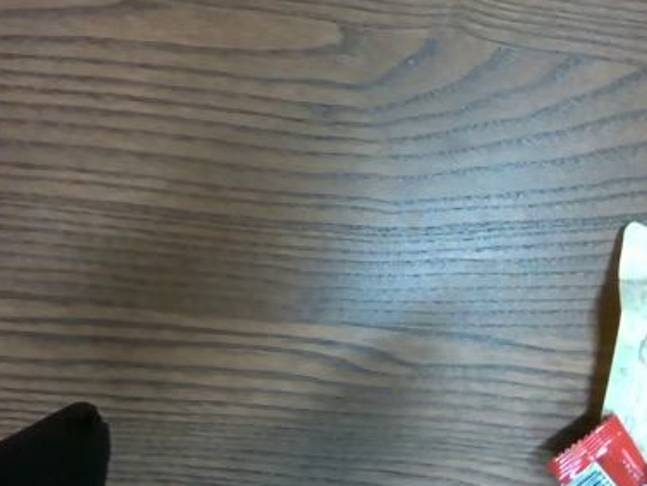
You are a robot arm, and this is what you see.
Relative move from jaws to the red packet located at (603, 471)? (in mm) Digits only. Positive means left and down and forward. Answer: -81, 101, 81
